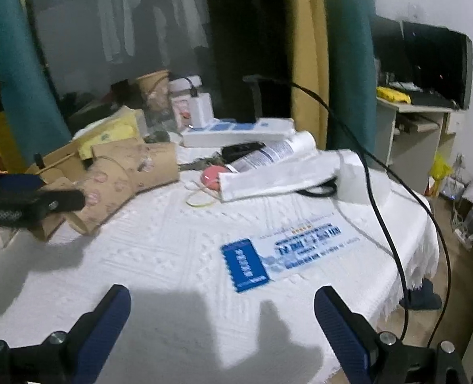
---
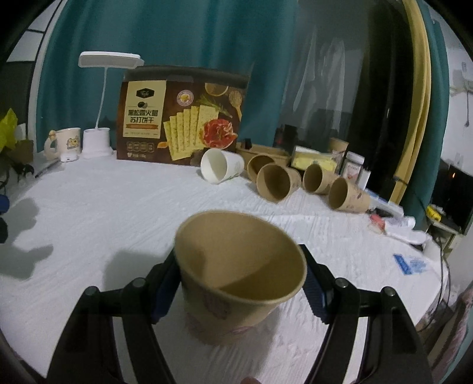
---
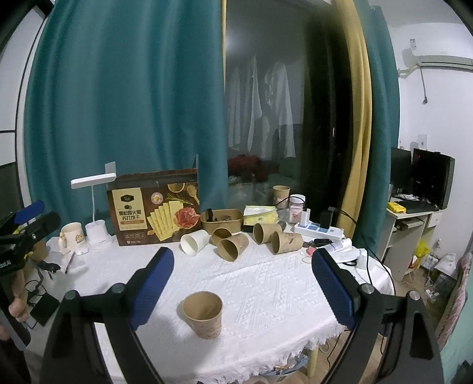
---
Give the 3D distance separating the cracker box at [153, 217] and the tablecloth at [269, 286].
42.1 centimetres.

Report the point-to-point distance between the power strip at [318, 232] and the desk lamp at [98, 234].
81.0 centimetres.

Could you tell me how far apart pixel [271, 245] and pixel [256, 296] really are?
22.8 centimetres.

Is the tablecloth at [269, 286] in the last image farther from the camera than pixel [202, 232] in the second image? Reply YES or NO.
YES.

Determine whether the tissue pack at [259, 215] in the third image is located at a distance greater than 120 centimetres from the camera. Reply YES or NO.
NO.

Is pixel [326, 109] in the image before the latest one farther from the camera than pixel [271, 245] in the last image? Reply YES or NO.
YES.

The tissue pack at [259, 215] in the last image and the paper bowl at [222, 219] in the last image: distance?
15.9 centimetres.

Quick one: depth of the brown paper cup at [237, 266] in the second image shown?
10.3 centimetres.

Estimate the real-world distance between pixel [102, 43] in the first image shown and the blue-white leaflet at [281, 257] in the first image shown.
83.7 centimetres.

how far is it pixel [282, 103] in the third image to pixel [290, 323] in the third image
115.4 centimetres.

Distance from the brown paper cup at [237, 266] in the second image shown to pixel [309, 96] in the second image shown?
100.2 centimetres.

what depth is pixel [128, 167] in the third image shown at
58.3 centimetres.

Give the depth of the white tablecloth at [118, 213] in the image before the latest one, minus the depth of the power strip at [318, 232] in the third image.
-39.5 centimetres.

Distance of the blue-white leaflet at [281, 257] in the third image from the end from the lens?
18.2 centimetres.

